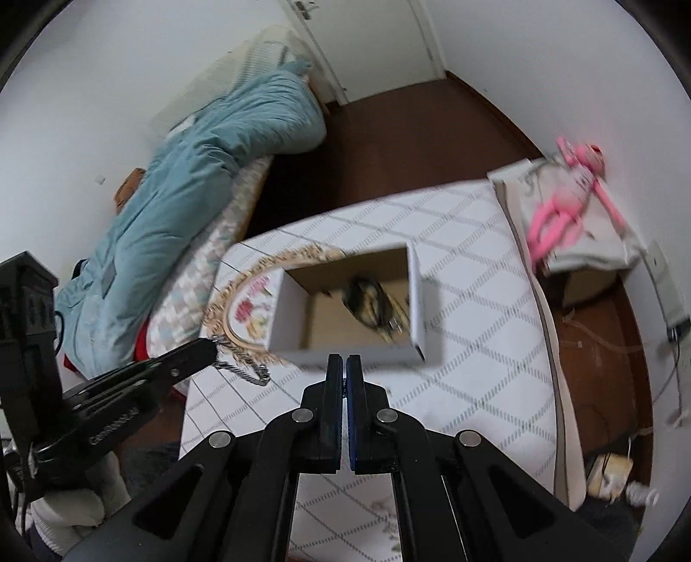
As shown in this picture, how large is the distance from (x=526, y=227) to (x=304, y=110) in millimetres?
1118

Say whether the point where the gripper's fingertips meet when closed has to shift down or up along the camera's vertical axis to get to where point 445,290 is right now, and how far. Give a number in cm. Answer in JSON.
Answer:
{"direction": "up", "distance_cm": 4.0}

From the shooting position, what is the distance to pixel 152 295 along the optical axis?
52.0cm

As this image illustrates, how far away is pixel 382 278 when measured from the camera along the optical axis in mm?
352

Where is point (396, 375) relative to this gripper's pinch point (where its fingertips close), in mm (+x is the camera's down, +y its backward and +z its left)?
(58, -168, -60)

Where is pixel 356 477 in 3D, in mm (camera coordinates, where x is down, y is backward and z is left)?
(211, -255, -14)

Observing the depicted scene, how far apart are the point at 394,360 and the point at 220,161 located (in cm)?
68.4

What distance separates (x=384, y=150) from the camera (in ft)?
4.096

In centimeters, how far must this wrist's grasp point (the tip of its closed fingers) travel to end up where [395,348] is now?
13.2

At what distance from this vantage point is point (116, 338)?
0.434 metres

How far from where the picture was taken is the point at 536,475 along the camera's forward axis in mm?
173

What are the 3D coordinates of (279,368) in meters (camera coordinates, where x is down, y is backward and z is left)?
(0.108, -0.365, 0.092)

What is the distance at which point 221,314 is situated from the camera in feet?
1.550

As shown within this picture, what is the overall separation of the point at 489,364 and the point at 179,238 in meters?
0.663

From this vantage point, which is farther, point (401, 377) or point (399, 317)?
point (399, 317)

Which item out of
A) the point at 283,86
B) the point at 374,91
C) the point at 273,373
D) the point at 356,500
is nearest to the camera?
the point at 356,500

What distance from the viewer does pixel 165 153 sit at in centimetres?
130.4

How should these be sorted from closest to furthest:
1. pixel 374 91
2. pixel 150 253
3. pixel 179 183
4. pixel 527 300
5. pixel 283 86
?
pixel 527 300 → pixel 150 253 → pixel 179 183 → pixel 283 86 → pixel 374 91

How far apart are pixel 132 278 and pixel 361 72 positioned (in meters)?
2.068

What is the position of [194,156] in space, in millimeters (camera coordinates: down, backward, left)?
(-366, -562, 400)

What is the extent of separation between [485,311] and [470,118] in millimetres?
1413

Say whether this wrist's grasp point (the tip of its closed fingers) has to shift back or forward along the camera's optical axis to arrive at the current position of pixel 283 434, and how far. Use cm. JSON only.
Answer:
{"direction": "back", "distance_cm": 6.0}

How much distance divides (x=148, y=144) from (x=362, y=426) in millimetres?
2919

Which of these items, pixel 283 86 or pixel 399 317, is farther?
pixel 283 86

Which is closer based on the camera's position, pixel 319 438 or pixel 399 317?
pixel 319 438

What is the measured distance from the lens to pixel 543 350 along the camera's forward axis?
0.234 m

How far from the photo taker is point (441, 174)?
1.018 metres
